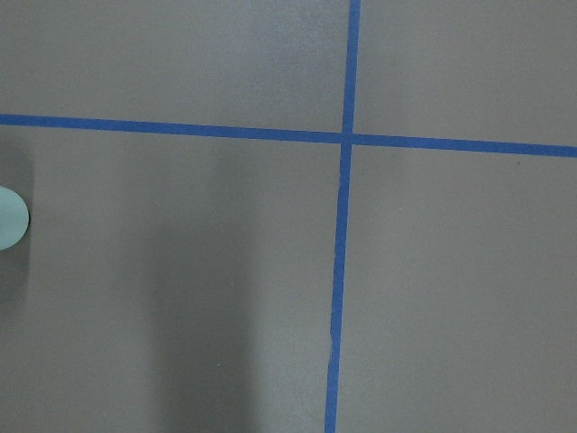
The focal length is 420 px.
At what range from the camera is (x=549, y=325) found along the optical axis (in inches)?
15.06

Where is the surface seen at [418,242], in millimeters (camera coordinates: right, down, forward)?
(120, 25, 385)

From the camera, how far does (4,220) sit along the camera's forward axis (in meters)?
0.35

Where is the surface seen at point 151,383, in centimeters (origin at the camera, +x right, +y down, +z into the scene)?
(-12.5, 15.5, 38.0)

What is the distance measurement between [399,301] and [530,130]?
0.20 meters

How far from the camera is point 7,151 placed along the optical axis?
388 mm

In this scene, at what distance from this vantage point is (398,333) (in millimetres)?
382

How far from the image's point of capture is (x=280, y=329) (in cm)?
38.2

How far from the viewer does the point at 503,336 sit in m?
0.38

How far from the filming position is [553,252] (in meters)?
0.39

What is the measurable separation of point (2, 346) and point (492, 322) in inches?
17.82

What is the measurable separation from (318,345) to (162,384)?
0.15 metres

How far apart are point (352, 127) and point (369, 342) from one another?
0.653ft

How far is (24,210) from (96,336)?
133mm

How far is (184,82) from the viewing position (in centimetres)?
39.0

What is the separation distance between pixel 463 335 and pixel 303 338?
0.15 meters

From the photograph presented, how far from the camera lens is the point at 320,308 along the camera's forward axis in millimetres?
383

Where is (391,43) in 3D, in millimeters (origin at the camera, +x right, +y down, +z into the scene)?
(97, -161, 391)
